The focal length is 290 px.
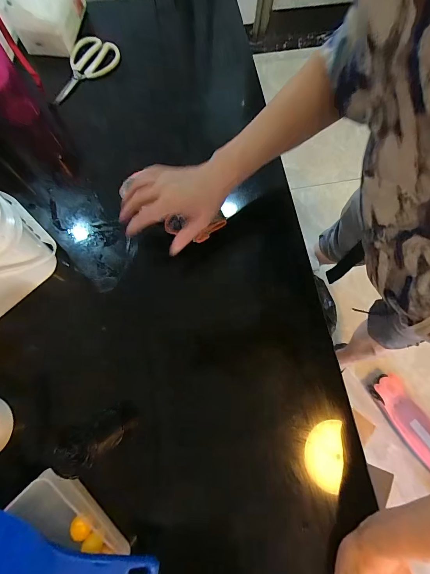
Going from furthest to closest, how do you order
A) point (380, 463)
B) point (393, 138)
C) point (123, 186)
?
point (380, 463), point (123, 186), point (393, 138)

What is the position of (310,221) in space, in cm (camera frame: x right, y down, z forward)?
(44.1, -30.3, 133.5)

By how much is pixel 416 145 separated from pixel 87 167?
2.202 feet

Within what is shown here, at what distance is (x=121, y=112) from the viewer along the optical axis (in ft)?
2.121

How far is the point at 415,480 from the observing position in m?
1.080

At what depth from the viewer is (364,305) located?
1118 millimetres

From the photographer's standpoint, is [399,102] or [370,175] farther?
[370,175]

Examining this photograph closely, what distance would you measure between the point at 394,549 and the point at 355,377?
3.015ft

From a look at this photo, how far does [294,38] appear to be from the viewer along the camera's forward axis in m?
1.763

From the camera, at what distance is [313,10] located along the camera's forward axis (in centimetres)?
180.0

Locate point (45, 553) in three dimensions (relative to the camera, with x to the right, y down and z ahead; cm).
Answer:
(-18.6, 29.3, 31.9)

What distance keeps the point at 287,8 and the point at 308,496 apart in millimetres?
2366

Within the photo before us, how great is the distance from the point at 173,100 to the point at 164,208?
1.419 feet

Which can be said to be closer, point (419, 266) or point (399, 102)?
point (399, 102)

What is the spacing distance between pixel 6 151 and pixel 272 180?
0.536 m

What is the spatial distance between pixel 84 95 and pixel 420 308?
0.683 metres

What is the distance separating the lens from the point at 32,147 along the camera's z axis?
60.2 cm

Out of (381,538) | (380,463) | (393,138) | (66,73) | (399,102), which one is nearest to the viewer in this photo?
(399,102)

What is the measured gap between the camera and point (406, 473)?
1094 millimetres

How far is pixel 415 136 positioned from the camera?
8.95 inches

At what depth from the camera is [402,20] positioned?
0.621 ft

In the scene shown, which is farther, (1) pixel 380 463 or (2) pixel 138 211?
(1) pixel 380 463

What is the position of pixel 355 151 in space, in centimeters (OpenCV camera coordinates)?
(65.6, -63.0, 135.1)
